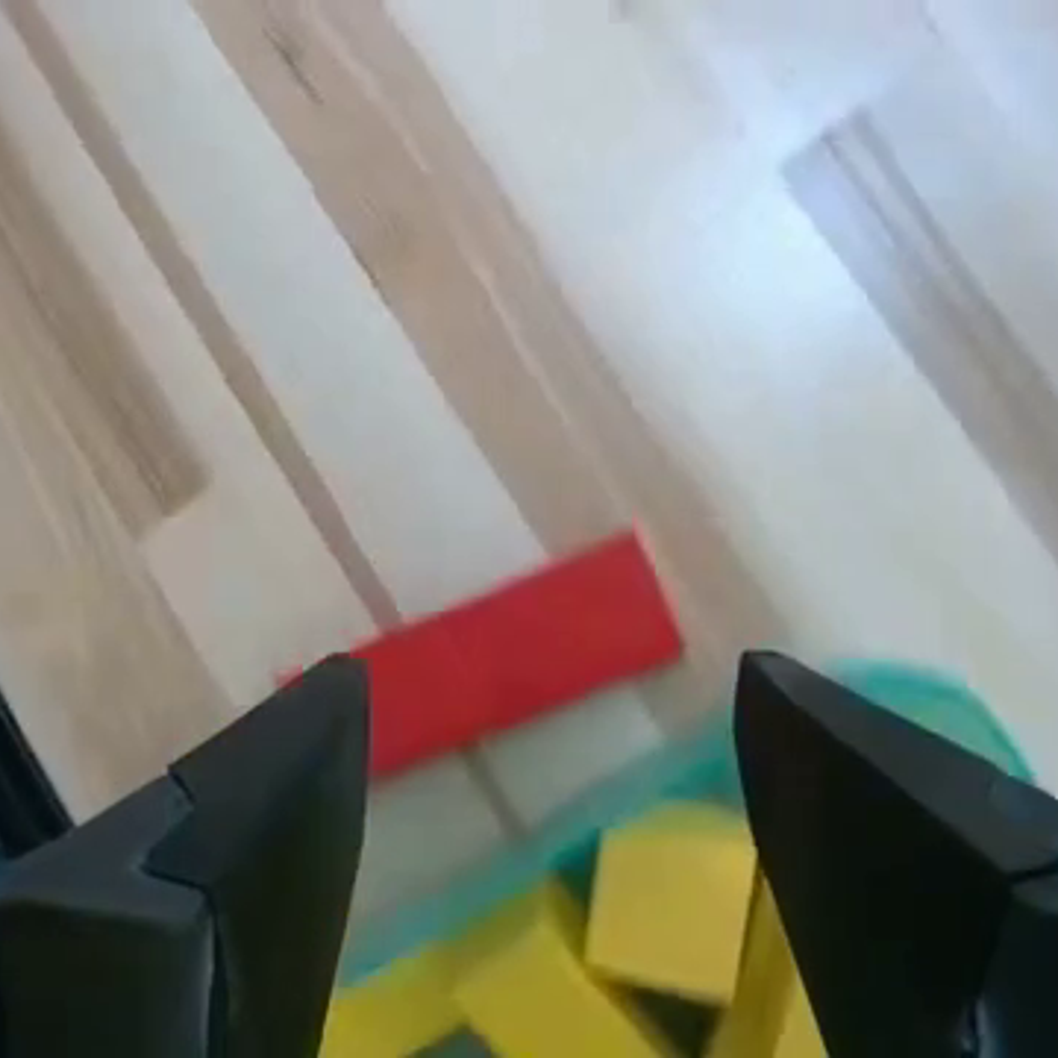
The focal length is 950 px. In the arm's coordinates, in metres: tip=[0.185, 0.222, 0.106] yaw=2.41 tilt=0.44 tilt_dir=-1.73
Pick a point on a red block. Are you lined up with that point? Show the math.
Red block: pixel (489, 662)
Spot straight below the gripper: (630, 622)
Error right in the picture ≈ -0.030 m
Error up in the picture ≈ -0.010 m
Picture right, in the arm's axes = (cos(yaw), sin(yaw)) = (cos(2.41), sin(2.41)) = (-0.744, 0.668)
Picture up, in the arm's axes = (-sin(yaw), cos(yaw)) = (-0.668, -0.744)
Move = error right × picture right + error up × picture up = -0.030 × (-0.744, 0.668) + (-0.010) × (-0.668, -0.744) = (0.029, -0.013) m
New position = tip + move = (0.185, 0.222) + (0.029, -0.013) = (0.214, 0.209) m
Length of the move = √(0.029² + (-0.013)²) = 0.032 m
Lined up (within 0.02 m)? 0.032 ≥ 0.02, so no
